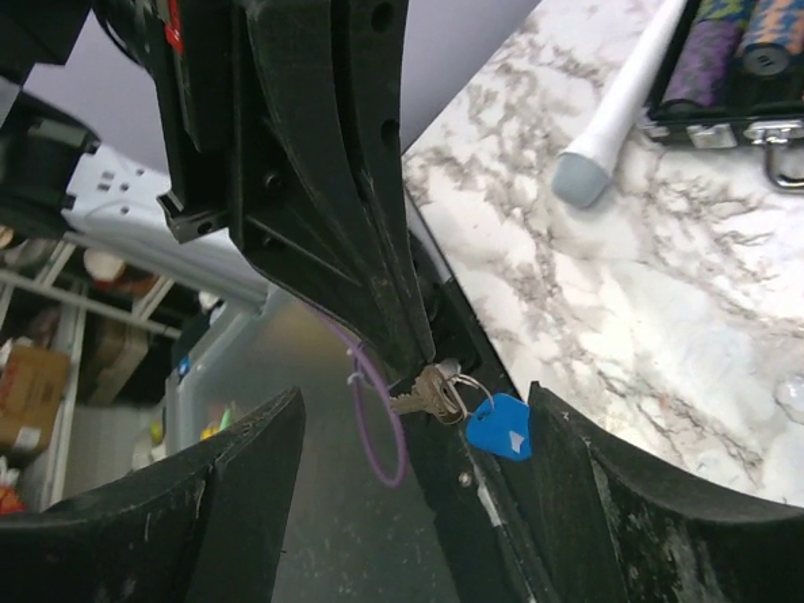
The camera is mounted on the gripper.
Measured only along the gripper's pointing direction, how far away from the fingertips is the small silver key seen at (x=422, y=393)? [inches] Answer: 0.9 inches.
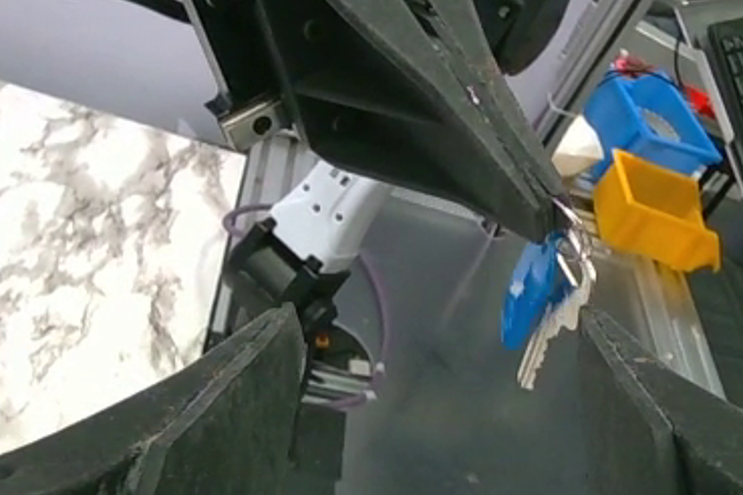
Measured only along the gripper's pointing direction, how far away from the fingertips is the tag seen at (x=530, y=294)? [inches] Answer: 1.5 inches.
